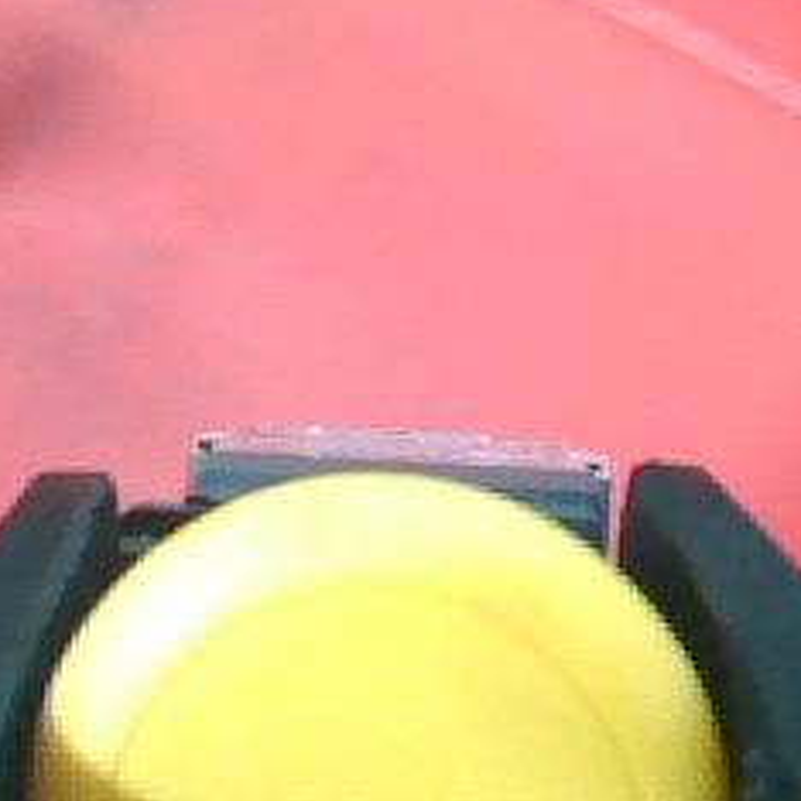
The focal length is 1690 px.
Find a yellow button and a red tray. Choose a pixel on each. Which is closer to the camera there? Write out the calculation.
Yellow button: pixel (381, 778), depth ≈ 9.2 cm
Red tray: pixel (405, 94), depth ≈ 40.6 cm
Depths: 9.2 < 40.6
Closer to the camera: yellow button
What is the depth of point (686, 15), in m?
0.402
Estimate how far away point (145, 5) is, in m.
0.425
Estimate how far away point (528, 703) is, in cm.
9.3
